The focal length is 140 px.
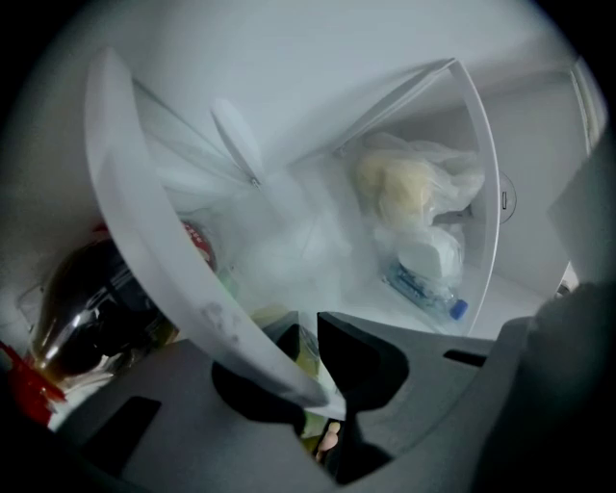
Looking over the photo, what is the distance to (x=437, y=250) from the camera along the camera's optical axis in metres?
0.180

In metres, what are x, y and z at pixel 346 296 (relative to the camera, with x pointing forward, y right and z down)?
(0.408, 0.113, 0.148)

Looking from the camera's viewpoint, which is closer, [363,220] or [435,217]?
[435,217]

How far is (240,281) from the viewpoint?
1.057 feet

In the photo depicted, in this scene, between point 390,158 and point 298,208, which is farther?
point 298,208

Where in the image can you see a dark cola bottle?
(82, 308)

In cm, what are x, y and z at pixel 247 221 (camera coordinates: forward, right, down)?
(29.4, -12.7, -5.0)

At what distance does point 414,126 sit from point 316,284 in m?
0.412

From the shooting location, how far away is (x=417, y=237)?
210mm

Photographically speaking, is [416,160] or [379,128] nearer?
[416,160]

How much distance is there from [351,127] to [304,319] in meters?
0.452

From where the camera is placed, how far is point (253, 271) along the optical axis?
12.77 inches

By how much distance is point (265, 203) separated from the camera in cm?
29.4

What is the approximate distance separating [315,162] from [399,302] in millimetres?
398

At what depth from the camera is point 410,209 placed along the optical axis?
199 millimetres

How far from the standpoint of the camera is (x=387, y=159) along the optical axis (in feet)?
0.657

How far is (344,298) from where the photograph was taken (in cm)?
40.9

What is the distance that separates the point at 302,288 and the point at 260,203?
229 mm
